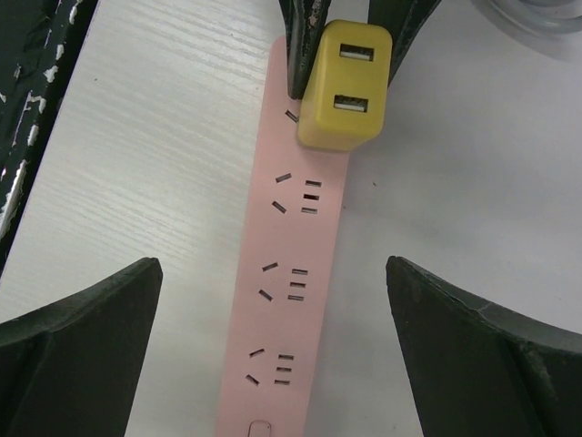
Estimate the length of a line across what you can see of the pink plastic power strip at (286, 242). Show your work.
Real span ≈ 4.3 cm
Edges: (243, 236), (333, 249)
Apparent span = sqrt((333 - 243)^2 + (249 - 236)^2) = 91 px
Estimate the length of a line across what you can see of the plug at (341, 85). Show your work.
Real span ≈ 2.7 cm
Edges: (309, 81), (386, 92)
Apparent span = sqrt((386 - 309)^2 + (92 - 81)^2) = 78 px
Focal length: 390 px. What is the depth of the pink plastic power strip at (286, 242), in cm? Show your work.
Depth = focal length * real span / apparent span = 390 * 4.3 / 91 = 18.4 cm
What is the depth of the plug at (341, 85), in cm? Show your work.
Depth = focal length * real span / apparent span = 390 * 2.7 / 78 = 13.5 cm
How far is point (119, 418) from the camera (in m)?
0.11
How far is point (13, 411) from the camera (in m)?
0.07
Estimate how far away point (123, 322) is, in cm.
11.4
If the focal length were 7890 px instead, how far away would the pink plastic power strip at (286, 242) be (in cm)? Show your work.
Depth = focal length * real span / apparent span = 7890 * 4.3 / 91 = 372.8 cm
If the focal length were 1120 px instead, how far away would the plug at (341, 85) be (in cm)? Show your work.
Depth = focal length * real span / apparent span = 1120 * 2.7 / 78 = 38.8 cm
